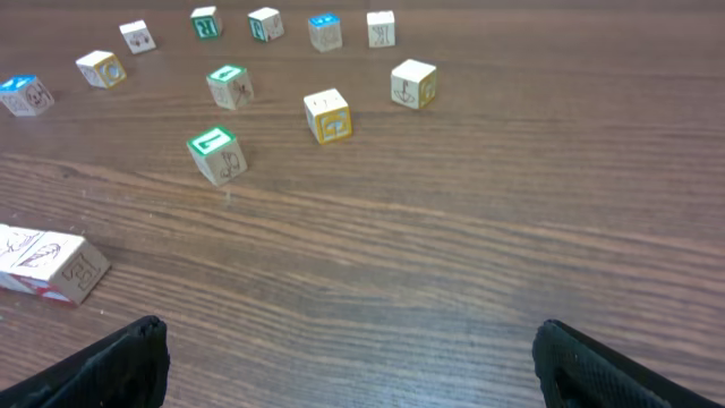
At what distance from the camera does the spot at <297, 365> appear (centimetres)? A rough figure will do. 19cm.
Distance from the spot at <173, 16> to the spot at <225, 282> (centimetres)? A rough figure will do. 54cm.
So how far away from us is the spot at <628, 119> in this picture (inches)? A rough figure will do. 12in.
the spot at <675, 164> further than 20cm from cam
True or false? True.
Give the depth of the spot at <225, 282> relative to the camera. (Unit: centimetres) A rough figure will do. 23cm.
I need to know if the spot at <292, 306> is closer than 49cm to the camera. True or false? True.
